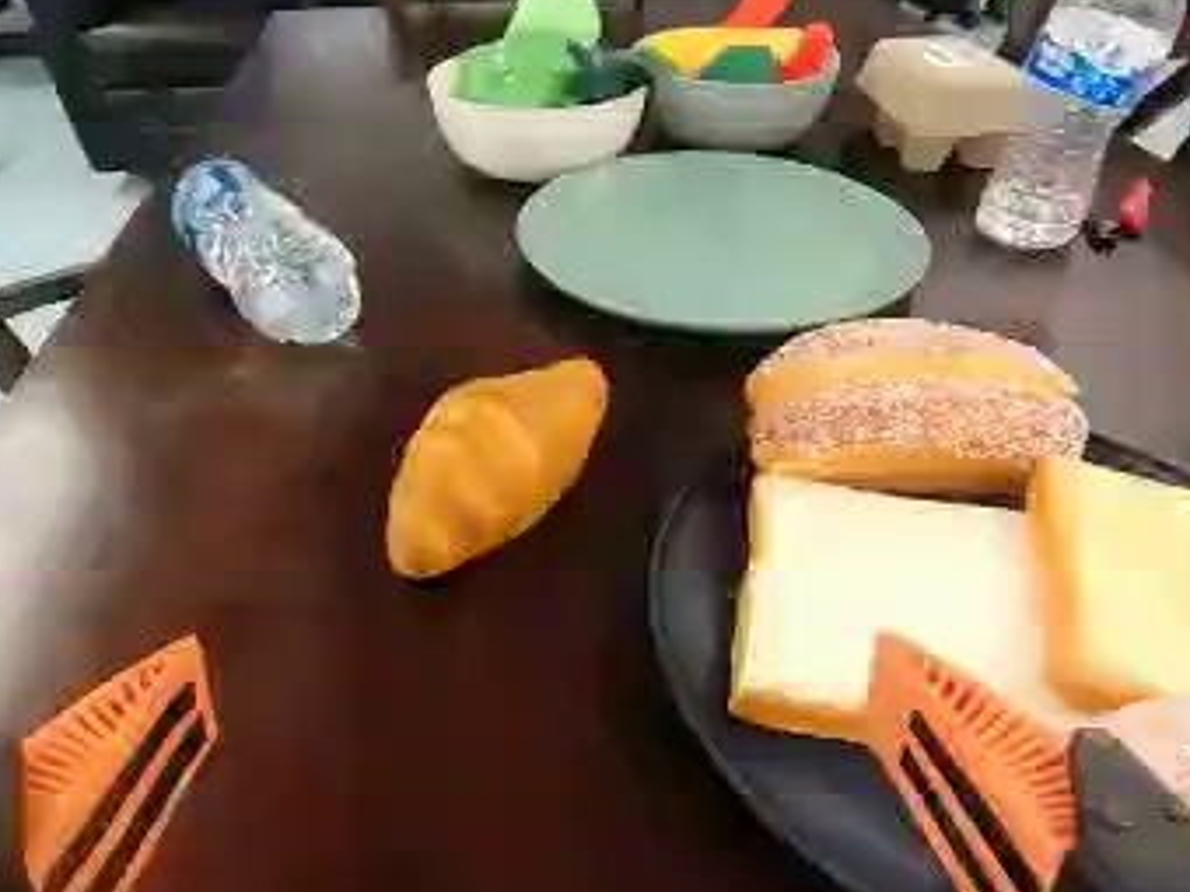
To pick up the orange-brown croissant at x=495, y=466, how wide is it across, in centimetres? About 6.6 centimetres
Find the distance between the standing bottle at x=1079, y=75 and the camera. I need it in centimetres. About 47.0 centimetres
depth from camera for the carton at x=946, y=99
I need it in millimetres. About 604 millimetres
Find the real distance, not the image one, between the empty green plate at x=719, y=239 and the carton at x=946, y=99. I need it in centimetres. About 23.1 centimetres
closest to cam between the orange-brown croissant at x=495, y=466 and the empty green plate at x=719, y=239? The orange-brown croissant
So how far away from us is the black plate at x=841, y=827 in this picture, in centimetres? About 23.9 centimetres
